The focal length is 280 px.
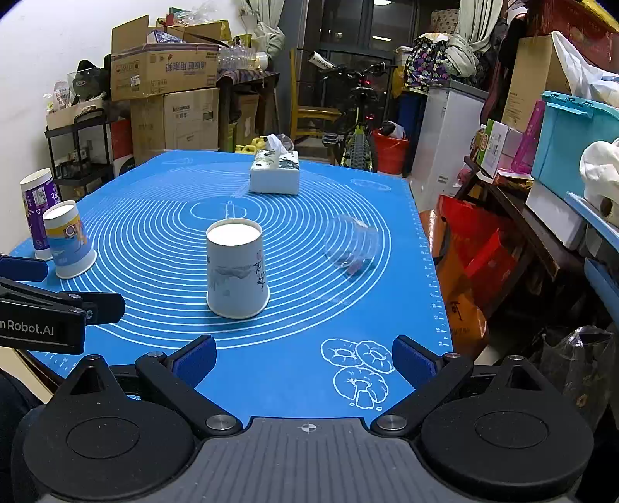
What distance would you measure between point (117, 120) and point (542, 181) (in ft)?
5.445

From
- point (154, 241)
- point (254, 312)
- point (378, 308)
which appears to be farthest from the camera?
point (154, 241)

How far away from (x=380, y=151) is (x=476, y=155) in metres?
1.167

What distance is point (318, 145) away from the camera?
2593 mm

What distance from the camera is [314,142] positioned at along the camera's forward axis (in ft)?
8.609

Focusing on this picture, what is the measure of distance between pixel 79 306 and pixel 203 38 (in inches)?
59.55

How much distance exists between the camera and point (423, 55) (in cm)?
156.1

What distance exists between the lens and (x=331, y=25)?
2.332 metres

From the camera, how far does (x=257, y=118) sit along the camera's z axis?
5.917ft

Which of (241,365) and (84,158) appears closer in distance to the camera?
(241,365)

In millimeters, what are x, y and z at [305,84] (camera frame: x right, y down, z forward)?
(-17, -1810, 2390)

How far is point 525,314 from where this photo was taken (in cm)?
64.9

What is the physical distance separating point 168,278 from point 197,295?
0.050m

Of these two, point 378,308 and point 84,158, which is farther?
point 84,158

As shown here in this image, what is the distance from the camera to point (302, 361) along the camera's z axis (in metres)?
0.246

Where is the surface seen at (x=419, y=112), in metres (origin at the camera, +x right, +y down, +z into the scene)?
(0.867, -1.227, 1.873)

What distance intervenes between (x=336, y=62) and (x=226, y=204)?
295.3 centimetres

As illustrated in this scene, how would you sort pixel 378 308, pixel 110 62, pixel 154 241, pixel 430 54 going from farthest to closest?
1. pixel 430 54
2. pixel 110 62
3. pixel 154 241
4. pixel 378 308

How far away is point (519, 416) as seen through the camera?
1.86 inches

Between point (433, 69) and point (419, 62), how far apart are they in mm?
112

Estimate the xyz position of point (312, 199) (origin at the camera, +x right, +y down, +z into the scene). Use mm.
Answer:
(9, -134, 524)

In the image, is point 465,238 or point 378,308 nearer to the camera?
point 378,308

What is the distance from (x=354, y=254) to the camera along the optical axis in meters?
0.387
